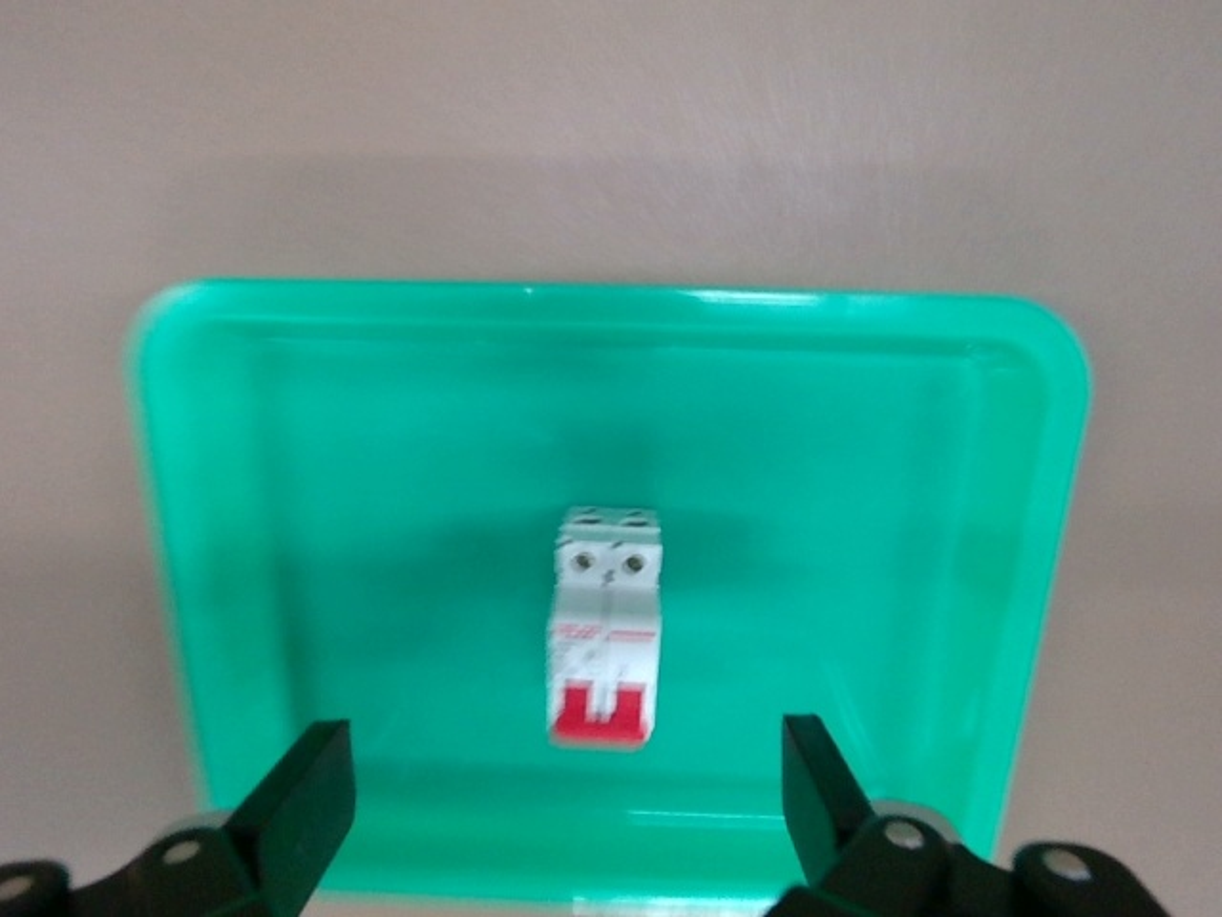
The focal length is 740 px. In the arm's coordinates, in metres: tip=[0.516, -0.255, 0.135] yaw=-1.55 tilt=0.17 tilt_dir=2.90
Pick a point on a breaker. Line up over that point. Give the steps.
Breaker: pixel (606, 652)
Spot straight below the gripper: (594, 550)
Gap right in the picture ~ 0.004 m
Gap up in the picture ~ -0.027 m
Picture right, in the arm's axes = (cos(yaw), sin(yaw)) = (cos(-1.55), sin(-1.55)) = (0.021, -1.000)
Picture up, in the arm's axes = (-sin(yaw), cos(yaw)) = (1.000, 0.021)
Move = gap right * picture right + gap up * picture up = 0.004 * (0.021, -1.000) + (-0.027) * (1.000, 0.021) = (-0.027, -0.005) m
Goal = tip + move = (0.516, -0.255) + (-0.027, -0.005) = (0.489, -0.260) m
Length of the move = sqrt((-0.027)**2 + (-0.005)**2) = 0.027 m
Lined up before moving (within 0.02 m)? 0.027 >= 0.02, so no
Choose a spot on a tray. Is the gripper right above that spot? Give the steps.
Tray: pixel (898, 497)
Spot straight below the gripper: (594, 550)
Gap right in the picture ~ 0.120 m
Gap up in the picture ~ 0.006 m
Picture right, in the arm's axes = (cos(yaw), sin(yaw)) = (cos(-1.55), sin(-1.55)) = (0.021, -1.000)
Picture up, in the arm's axes = (-sin(yaw), cos(yaw)) = (1.000, 0.021)
Move = gap right * picture right + gap up * picture up = 0.120 * (0.021, -1.000) + 0.006 * (1.000, 0.021) = (0.009, -0.120) m
Goal = tip + move = (0.516, -0.255) + (0.009, -0.120) = (0.525, -0.375) m
Length of the move = sqrt(0.009**2 + (-0.120)**2) = 0.120 m
Lined up (within 0.02 m)? 0.120 >= 0.02, so no
